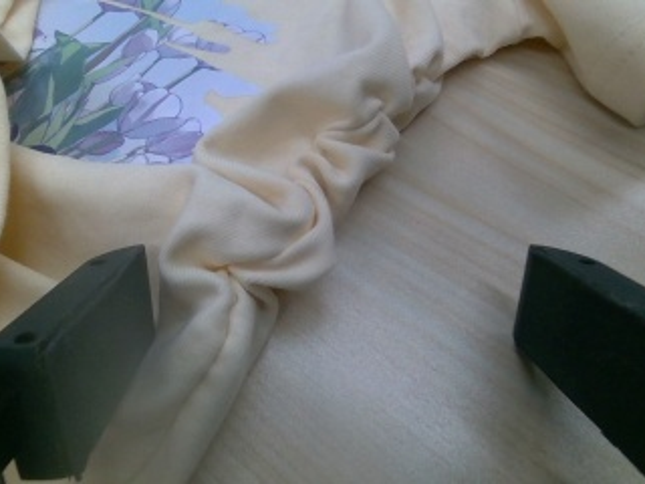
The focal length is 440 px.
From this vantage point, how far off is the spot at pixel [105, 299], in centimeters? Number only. 6.7
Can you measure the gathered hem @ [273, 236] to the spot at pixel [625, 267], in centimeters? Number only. 9.5
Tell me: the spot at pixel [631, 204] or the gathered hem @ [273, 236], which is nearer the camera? gathered hem @ [273, 236]
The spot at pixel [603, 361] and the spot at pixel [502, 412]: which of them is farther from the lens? spot at pixel [502, 412]
